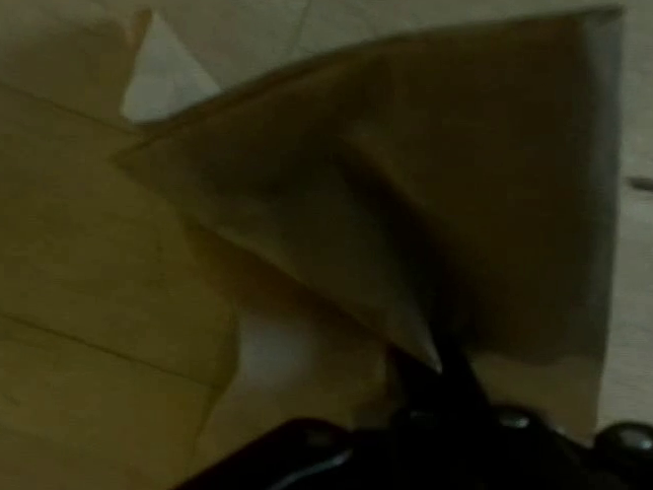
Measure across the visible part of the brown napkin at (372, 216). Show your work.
Actual size ≈ 7.7 cm
Edge pixels: (367, 43), (377, 389)
Size in the image = √((377 − 367)² + (389 − 43)²) = 346 px
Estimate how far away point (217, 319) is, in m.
0.170
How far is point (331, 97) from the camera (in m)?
0.146
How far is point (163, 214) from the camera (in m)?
0.167
